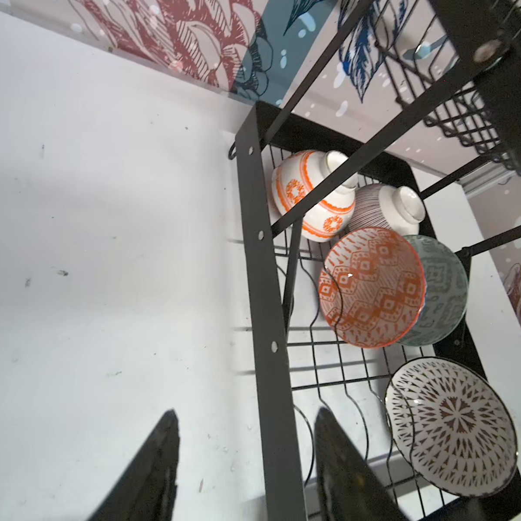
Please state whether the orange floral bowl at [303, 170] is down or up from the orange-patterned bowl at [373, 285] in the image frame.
up
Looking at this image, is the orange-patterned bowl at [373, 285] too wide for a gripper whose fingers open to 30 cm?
no
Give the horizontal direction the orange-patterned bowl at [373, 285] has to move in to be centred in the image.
left
